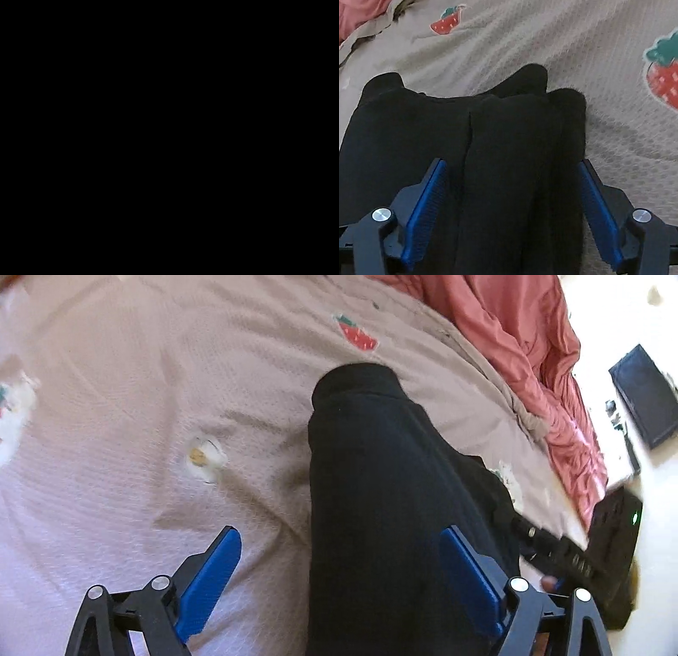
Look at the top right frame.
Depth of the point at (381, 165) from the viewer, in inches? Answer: 6.0
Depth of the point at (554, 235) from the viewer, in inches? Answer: 4.6
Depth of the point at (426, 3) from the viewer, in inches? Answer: 14.8
